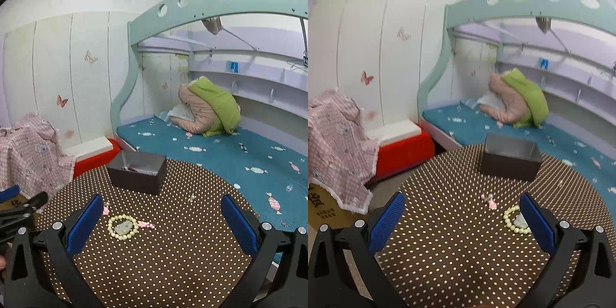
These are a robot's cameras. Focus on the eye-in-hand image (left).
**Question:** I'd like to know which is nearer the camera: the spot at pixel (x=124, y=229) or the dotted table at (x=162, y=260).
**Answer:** the dotted table at (x=162, y=260)

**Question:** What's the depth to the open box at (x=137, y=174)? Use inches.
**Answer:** 13.7in

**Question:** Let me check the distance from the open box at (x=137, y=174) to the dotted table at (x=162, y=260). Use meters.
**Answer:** 0.205m

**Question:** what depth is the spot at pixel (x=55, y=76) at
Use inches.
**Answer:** 39.8in

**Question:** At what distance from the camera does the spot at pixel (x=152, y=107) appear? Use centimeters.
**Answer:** 176.0cm

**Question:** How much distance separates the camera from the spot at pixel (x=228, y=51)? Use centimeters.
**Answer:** 123.0cm

